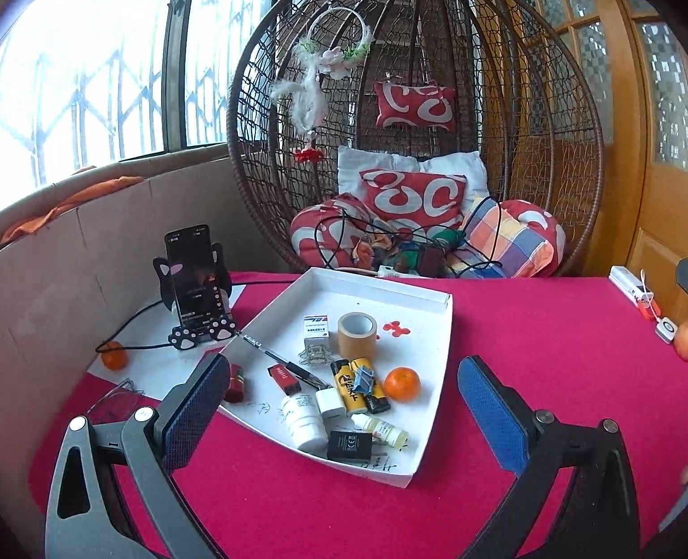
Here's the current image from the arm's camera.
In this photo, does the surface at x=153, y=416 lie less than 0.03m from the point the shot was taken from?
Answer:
No.
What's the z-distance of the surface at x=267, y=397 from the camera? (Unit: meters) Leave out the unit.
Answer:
0.293
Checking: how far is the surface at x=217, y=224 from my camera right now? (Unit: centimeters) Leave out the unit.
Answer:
71.9
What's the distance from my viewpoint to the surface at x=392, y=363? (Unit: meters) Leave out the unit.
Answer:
0.340
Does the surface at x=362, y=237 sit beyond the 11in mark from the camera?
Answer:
Yes.
